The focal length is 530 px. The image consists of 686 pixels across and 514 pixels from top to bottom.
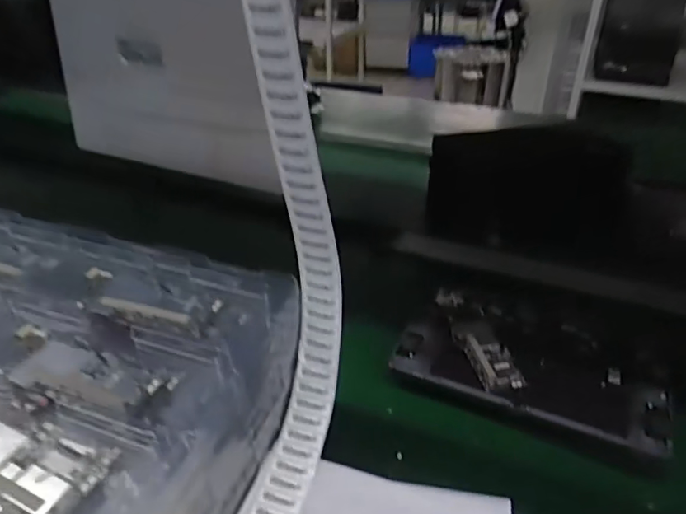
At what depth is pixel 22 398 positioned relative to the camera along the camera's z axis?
1.094 ft

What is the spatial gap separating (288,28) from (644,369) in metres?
0.460

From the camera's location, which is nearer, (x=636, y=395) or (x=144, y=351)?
(x=144, y=351)

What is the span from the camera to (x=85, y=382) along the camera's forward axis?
344 mm

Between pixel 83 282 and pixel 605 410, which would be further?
pixel 605 410

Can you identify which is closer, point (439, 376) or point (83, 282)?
point (83, 282)

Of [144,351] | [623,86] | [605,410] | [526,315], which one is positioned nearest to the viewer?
[144,351]

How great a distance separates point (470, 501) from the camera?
0.382m

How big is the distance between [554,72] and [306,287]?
2379mm

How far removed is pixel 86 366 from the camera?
0.356 meters

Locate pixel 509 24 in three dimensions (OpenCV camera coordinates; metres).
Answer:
(0.678, -0.946, 2.176)

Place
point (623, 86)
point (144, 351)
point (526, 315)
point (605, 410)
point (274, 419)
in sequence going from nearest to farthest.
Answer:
point (144, 351), point (274, 419), point (605, 410), point (526, 315), point (623, 86)

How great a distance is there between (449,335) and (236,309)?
25.5cm

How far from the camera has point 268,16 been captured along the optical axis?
0.290 meters

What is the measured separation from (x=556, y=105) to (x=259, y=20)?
7.884ft

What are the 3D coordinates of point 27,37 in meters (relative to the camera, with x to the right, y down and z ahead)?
(-0.951, -0.662, 1.608)

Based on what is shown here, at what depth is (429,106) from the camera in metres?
1.453

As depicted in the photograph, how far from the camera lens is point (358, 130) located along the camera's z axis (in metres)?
1.600

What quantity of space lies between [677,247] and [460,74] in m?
2.088

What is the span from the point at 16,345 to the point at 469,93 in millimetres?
2697

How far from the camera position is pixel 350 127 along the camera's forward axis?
1.616 meters

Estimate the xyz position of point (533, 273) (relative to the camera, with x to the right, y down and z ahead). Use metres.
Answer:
(0.237, 0.020, 0.665)

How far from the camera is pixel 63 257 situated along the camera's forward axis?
0.453 metres
